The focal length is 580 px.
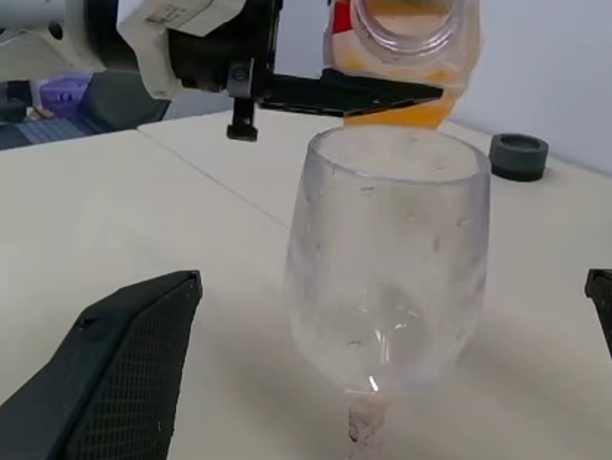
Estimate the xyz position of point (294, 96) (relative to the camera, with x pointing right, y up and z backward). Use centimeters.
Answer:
(-0.4, 4.9, -21.2)

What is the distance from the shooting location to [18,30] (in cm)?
23.2

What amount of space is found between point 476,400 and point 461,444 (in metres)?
0.033

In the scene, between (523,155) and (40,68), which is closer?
(40,68)

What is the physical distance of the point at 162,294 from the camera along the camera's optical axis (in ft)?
0.285

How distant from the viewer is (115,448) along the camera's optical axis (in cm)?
6.8

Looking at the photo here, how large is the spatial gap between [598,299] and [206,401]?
0.249 m

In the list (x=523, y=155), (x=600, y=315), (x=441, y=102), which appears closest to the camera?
(x=600, y=315)

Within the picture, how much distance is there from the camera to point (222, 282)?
41.4 cm

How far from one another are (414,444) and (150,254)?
0.252m

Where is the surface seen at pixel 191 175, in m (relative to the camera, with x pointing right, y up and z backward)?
(-0.115, 0.055, -0.597)

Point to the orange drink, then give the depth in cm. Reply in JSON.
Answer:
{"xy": [416, 108], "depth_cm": 22.4}

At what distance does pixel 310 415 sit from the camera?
0.300 meters

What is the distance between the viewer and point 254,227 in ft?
1.615

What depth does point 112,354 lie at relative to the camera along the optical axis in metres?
0.070

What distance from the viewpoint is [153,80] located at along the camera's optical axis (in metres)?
0.223

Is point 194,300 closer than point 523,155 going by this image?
Yes

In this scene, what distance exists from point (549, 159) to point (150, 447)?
2.209 feet
